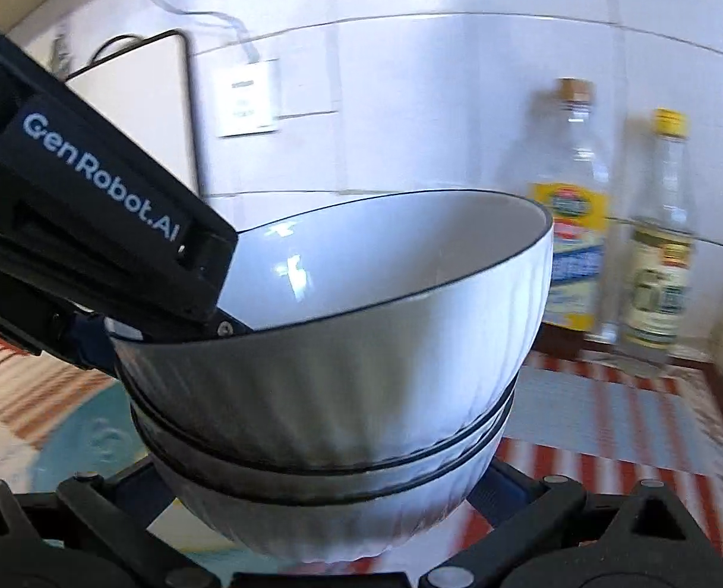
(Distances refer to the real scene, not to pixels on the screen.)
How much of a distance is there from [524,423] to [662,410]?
0.469ft

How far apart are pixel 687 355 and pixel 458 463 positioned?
46.5 cm

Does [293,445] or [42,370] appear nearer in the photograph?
[293,445]

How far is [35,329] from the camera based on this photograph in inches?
4.47

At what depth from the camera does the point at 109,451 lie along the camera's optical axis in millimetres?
229

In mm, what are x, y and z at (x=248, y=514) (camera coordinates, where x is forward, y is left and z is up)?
(75, 21, -42)

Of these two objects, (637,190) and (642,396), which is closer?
(642,396)

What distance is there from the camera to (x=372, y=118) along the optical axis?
18.19 inches

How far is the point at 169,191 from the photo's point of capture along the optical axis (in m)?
0.068

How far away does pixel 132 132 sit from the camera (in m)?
0.556

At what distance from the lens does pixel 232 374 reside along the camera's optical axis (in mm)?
62

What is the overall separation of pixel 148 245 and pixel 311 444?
4.2cm

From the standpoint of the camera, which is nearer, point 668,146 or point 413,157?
point 668,146

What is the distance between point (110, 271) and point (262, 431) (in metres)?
0.038

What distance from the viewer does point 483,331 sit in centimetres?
6.9

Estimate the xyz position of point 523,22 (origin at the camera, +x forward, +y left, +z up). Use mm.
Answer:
(363, -167, 275)

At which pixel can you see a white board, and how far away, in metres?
[146, 112], 0.539 metres

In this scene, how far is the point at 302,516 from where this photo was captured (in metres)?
0.074
